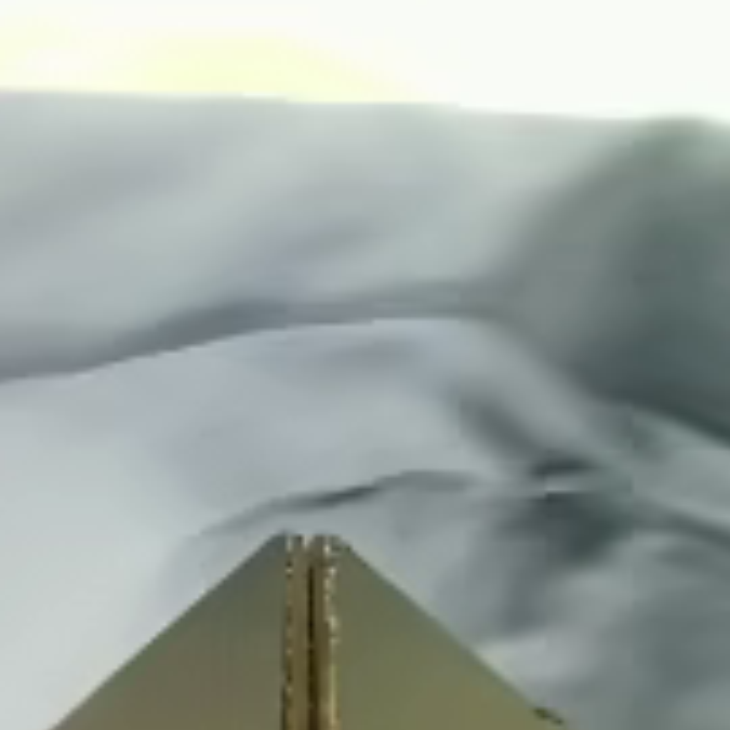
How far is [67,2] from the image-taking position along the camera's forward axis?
0.799ft

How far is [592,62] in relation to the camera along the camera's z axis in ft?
1.13

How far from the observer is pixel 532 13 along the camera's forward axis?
1.074ft

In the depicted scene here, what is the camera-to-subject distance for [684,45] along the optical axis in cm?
36.7
